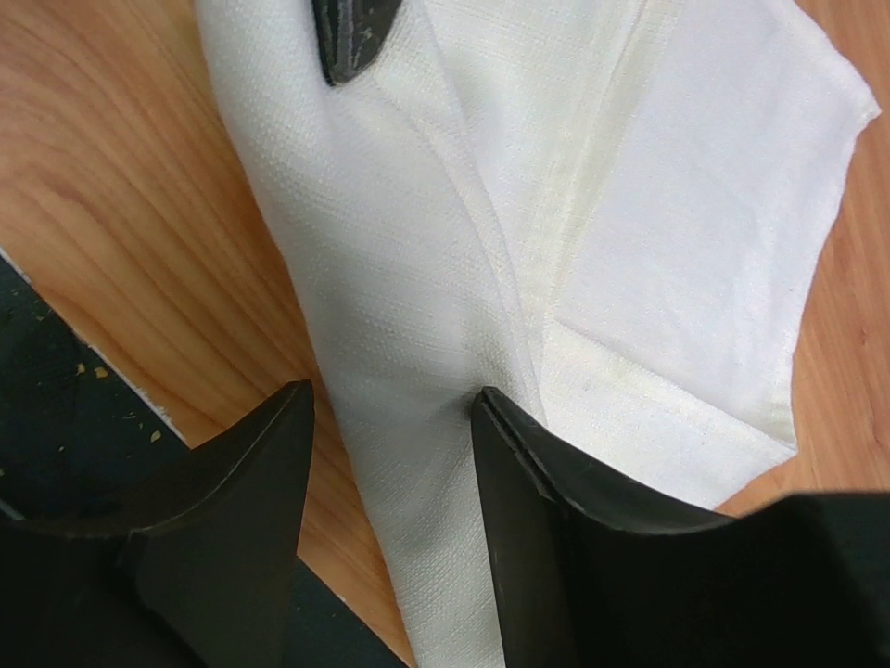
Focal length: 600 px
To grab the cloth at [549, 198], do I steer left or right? Right
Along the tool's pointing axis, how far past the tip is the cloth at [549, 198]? 7.0 cm
